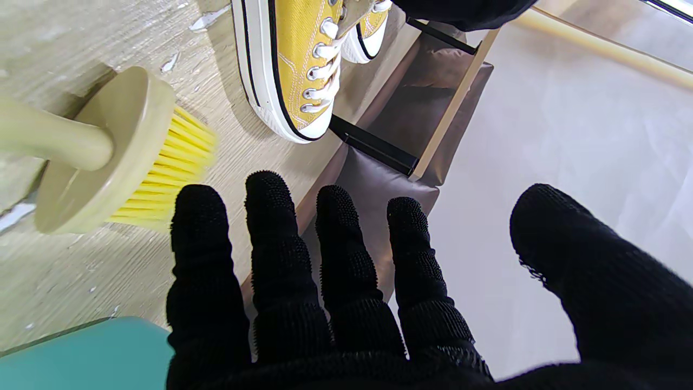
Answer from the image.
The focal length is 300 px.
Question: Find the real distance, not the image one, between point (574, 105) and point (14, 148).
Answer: I'd say 906mm.

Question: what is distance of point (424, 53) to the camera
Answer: About 735mm.

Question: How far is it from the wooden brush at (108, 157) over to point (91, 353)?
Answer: It's about 136mm.

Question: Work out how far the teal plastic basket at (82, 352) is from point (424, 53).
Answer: About 790mm apart.

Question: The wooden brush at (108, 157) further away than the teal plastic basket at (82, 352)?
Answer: no

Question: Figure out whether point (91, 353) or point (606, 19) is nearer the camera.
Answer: Looks like point (91, 353).

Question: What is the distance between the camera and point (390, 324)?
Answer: That's 99mm.

